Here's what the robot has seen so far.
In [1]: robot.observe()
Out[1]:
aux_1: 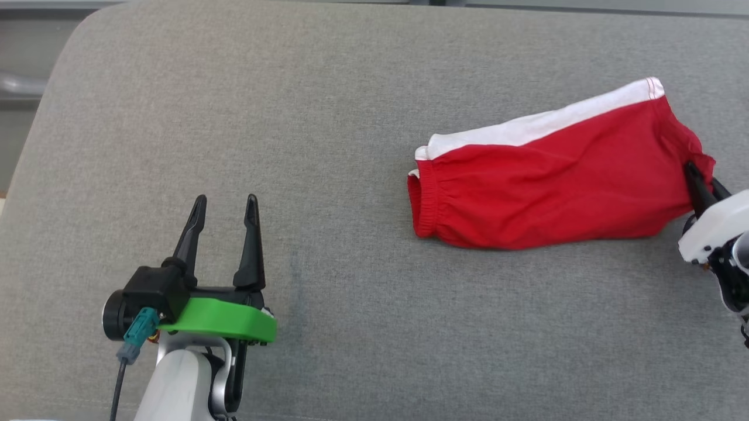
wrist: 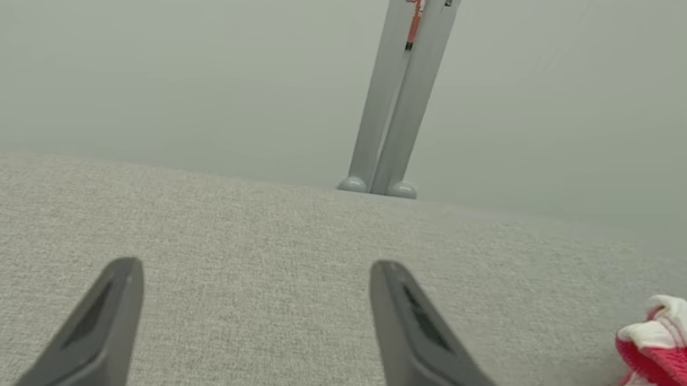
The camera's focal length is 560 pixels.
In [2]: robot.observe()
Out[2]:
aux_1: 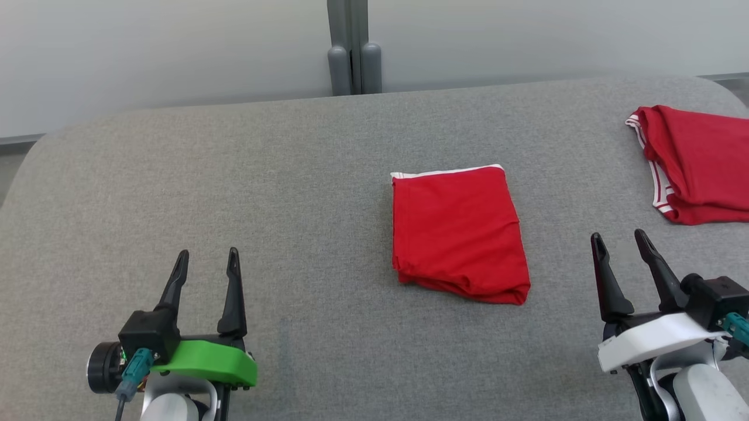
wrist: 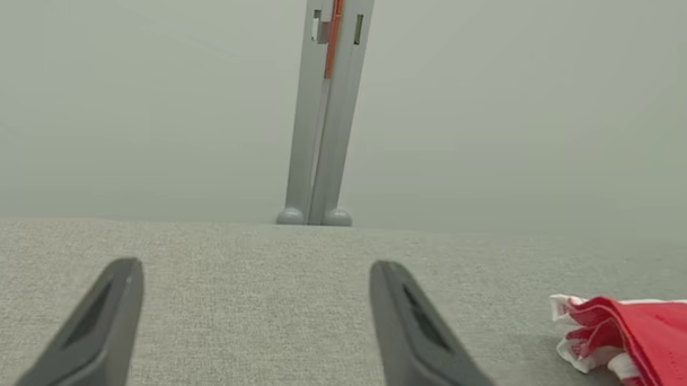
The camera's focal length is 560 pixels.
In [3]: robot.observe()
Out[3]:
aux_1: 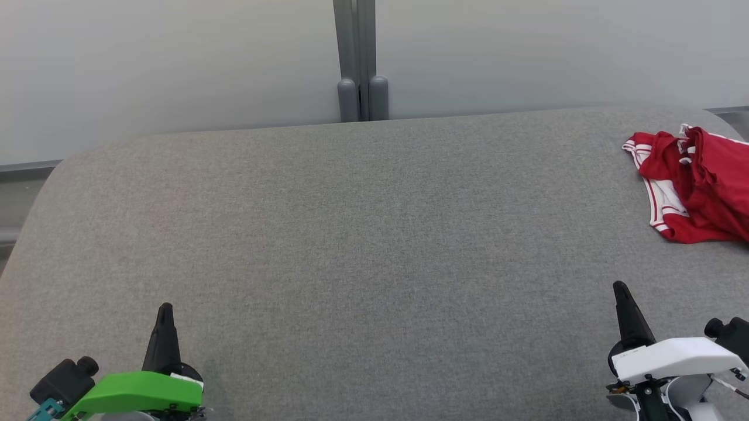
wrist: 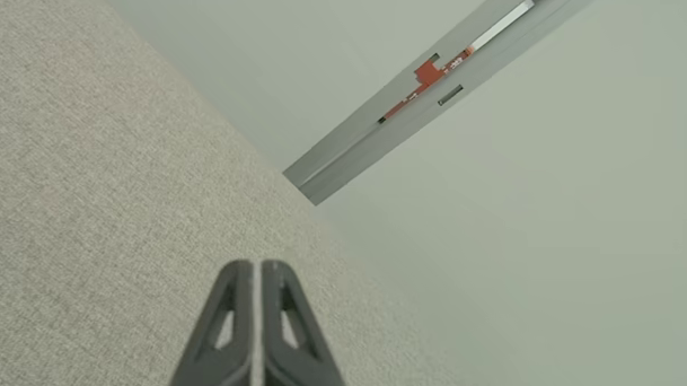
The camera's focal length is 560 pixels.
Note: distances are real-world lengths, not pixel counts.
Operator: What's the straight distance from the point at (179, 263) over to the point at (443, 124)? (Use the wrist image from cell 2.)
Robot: Around 0.502 metres.
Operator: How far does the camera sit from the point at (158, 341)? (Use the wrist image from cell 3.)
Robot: That's 0.224 metres.
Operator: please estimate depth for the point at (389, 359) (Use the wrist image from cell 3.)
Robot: About 0.389 metres from the camera.
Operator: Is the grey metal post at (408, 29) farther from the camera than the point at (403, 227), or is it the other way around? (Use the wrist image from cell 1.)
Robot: The grey metal post at (408, 29).
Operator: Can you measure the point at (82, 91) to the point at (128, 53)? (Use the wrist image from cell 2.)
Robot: Looks like 0.074 metres.
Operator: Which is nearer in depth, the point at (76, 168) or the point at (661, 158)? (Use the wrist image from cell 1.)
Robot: Looks like the point at (76, 168).
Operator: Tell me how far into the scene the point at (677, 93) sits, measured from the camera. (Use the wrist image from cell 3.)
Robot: It's 0.763 metres away.
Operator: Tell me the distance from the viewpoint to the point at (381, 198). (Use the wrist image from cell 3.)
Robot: It's roughly 0.825 metres from the lens.
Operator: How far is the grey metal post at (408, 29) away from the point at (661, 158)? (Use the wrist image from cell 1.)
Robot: Somewhere around 0.386 metres.
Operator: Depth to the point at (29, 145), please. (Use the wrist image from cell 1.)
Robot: The point at (29, 145) sits about 0.670 metres away.
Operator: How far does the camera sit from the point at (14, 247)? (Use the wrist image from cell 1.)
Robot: The depth is 0.272 metres.
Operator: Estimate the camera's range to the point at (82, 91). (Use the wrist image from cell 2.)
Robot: Approximately 0.647 metres.
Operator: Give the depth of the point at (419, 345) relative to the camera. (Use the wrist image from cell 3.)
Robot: 0.456 metres from the camera.
